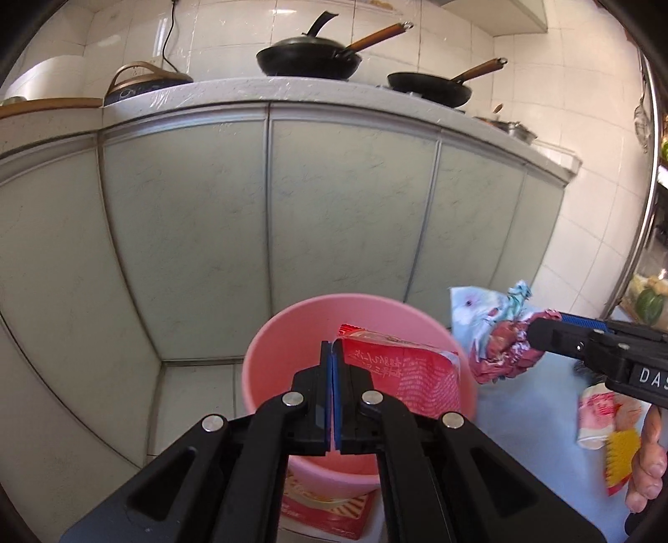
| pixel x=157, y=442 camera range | 48.4 cm. |
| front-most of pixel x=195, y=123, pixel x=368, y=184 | Pixel x=195, y=123. |
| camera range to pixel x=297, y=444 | 6.5 cm. |
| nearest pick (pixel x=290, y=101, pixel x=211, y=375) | Pixel x=290, y=101. |
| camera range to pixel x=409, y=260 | 68.3 cm. |
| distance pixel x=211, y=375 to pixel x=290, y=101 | 76.3 cm. |
